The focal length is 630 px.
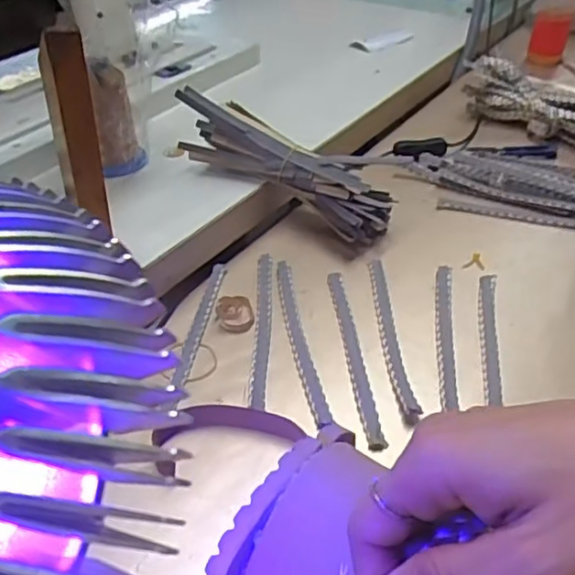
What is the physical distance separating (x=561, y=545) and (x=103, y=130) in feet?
1.842

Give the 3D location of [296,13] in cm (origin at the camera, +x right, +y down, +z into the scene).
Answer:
(1.5, -49.3, 117.7)

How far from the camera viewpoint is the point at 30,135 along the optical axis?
68.4cm

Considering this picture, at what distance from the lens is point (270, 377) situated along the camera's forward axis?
1.614 feet

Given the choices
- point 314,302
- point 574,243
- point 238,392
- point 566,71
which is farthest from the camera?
point 566,71

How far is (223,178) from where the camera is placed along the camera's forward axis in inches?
25.98

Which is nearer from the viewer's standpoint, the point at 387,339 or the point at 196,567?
the point at 196,567

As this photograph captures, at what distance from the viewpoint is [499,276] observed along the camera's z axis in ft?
1.889

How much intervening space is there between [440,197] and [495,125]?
202 millimetres

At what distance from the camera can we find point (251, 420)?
438mm

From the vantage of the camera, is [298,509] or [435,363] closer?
[298,509]

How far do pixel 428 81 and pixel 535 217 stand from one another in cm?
32.7

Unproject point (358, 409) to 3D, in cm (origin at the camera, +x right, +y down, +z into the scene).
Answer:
(5.2, 8.9, 45.9)

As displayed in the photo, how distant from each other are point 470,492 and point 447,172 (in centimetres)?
55.4

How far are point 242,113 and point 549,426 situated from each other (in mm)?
492

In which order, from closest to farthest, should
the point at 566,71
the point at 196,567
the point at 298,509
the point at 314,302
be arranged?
the point at 298,509, the point at 196,567, the point at 314,302, the point at 566,71

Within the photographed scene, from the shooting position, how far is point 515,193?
0.674 metres

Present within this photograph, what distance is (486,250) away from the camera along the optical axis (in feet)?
1.991

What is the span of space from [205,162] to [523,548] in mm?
539

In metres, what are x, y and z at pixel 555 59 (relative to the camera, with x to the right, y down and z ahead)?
(0.409, -0.348, 1.011)

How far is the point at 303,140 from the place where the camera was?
1.307 meters

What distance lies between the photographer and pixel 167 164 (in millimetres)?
688

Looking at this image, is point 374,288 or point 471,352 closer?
point 471,352
